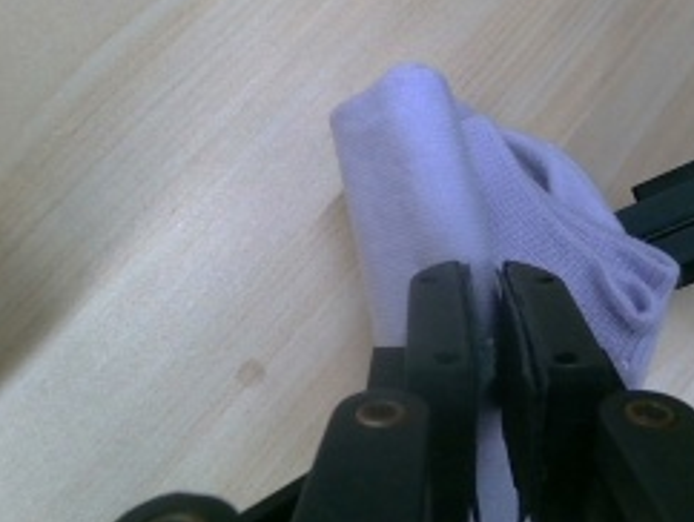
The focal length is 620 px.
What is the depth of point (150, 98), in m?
0.153
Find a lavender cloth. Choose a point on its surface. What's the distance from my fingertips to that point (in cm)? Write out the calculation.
Where the fingertips would meet: at (475, 316), depth ≈ 11.4 cm
Lavender cloth: at (466, 193), depth ≈ 10.3 cm
Ahead = object depth - fingertip depth = 10.3 - 11.4 = -1.1 cm
Right of the fingertips ≈ -0.2 cm
Down from the fingertips ≈ -2.1 cm
Straight-line distance = sqrt(ahead^2 + right^2 + down^2) = sqrt((-1.1)^2 + (-0.2)^2 + (-2.1)^2) = 2.4 cm
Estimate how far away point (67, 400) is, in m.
0.138
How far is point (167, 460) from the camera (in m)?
0.140
